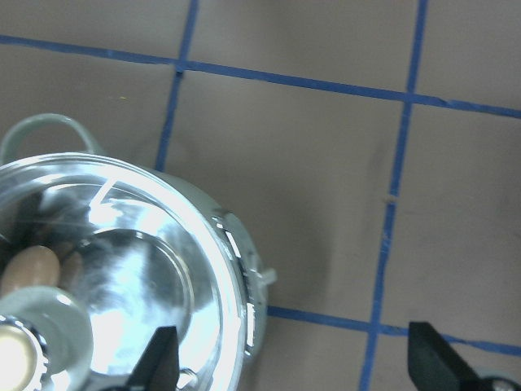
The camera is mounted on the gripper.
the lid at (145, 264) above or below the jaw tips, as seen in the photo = above
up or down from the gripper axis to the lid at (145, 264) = down
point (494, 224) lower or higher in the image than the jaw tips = higher
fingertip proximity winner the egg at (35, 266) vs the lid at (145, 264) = the lid
